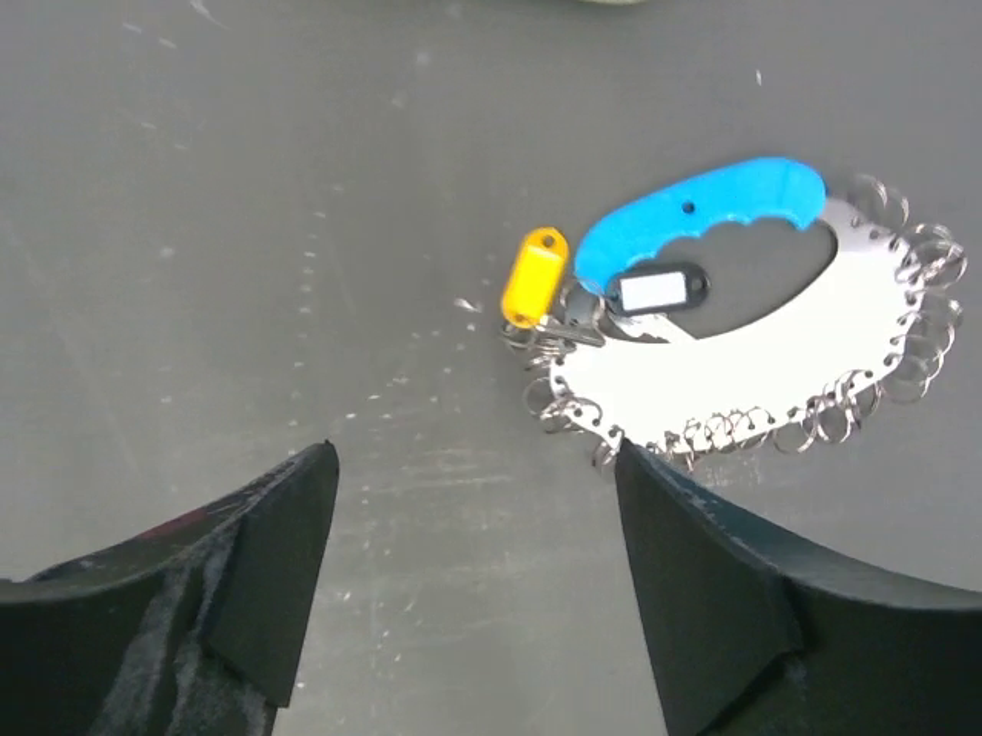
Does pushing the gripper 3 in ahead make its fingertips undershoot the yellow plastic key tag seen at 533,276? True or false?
True.

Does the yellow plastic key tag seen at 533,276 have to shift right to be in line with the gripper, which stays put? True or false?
False.

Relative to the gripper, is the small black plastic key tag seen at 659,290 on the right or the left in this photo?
right

